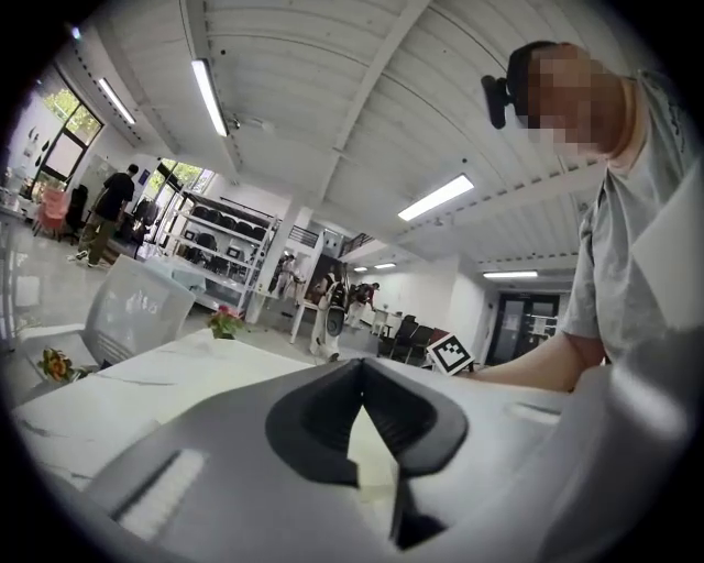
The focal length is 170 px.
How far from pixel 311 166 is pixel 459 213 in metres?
2.583

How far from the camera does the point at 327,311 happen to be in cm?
243.8

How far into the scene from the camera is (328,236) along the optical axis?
18.647 feet

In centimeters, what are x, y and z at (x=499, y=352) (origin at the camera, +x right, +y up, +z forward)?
(409.5, -211.6, 356.8)

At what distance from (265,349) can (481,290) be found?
192.76 inches

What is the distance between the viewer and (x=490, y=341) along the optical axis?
3852 millimetres

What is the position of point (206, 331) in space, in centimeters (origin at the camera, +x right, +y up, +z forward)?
(-55.3, -19.8, 47.1)

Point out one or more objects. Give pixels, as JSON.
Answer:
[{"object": "folder", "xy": [371, 455]}]

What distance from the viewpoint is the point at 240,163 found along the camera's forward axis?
262.1 cm

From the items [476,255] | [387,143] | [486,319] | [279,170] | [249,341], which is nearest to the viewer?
[387,143]

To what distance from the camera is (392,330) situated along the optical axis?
4064 mm

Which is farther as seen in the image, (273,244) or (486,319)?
(486,319)

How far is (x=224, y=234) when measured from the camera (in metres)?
2.478

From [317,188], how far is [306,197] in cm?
32.7

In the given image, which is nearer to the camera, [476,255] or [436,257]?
[476,255]

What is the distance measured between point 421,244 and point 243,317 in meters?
4.277

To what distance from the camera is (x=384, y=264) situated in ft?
16.614

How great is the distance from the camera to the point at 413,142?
5.069ft
